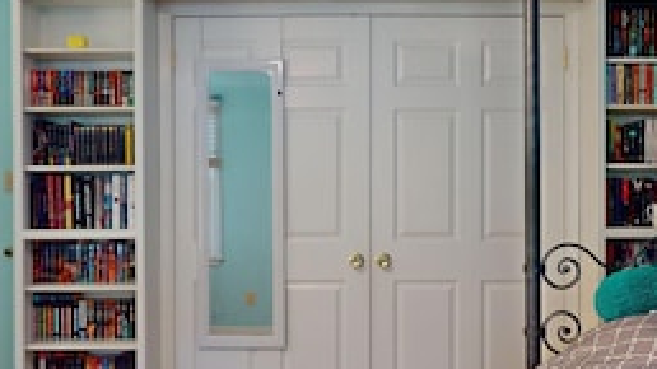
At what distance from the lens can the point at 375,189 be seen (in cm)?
333

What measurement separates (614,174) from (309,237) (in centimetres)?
134

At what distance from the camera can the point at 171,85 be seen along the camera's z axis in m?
3.38

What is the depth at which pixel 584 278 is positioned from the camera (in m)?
3.23

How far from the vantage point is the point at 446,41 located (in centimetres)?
333

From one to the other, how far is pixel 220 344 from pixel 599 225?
171cm

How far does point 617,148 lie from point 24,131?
7.99ft

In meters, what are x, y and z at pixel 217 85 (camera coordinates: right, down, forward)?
(-0.48, -0.44, 3.39)

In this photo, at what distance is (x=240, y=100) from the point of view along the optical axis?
3.38 m

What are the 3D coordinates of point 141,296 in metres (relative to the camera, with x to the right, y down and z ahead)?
(-0.76, 0.46, 3.14)

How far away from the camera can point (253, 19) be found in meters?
3.36

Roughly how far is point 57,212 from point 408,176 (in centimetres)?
150

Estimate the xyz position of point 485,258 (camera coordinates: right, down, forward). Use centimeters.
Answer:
(69, 33, 331)

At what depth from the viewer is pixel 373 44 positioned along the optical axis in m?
3.34

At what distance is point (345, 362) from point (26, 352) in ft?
4.37

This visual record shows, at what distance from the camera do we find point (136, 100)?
10.3 feet

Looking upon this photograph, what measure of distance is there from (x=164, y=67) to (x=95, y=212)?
69 centimetres

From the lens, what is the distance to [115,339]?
126 inches
